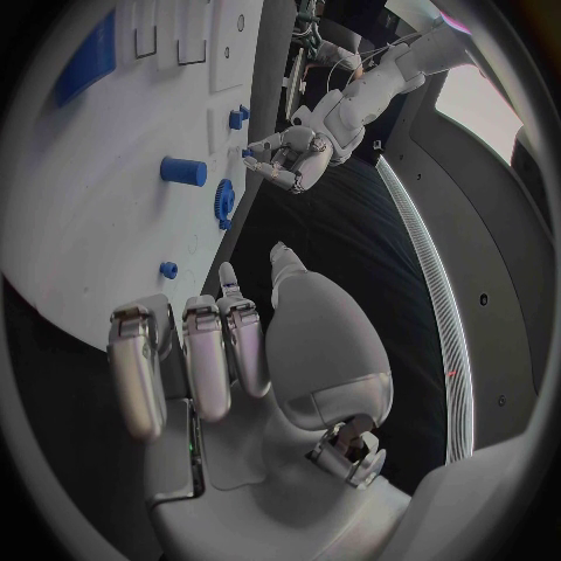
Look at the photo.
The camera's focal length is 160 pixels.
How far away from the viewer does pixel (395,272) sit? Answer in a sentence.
The estimated depth of pixel (395,272) from the camera is 1.081 m.
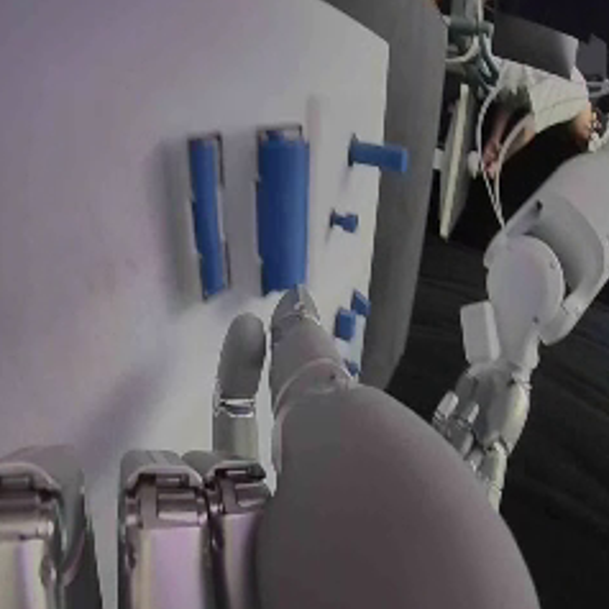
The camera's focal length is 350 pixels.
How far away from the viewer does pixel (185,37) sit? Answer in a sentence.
The estimated depth of pixel (185,37) from the camera is 0.121 m.
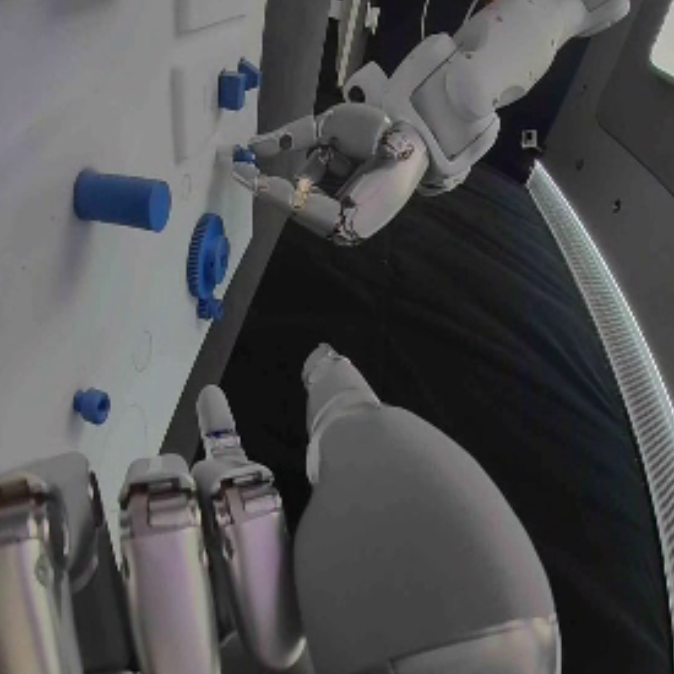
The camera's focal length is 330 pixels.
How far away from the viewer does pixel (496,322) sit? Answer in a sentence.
The estimated depth of pixel (496,322) from the camera is 1.287 m.
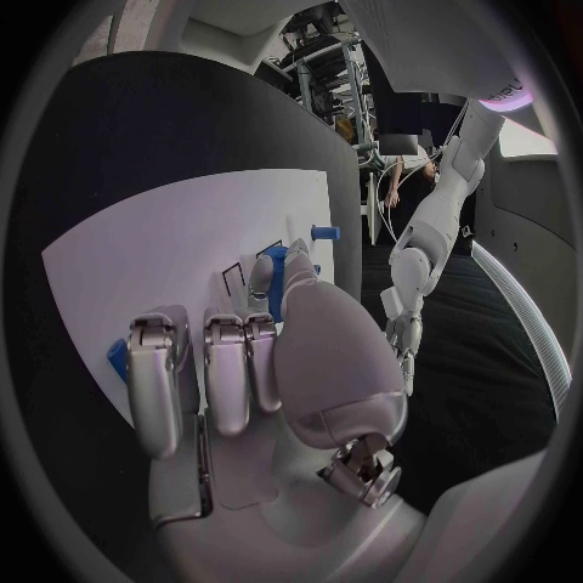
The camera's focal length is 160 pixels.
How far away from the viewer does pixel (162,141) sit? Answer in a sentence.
The estimated depth of pixel (162,141) from the camera is 0.080 m.
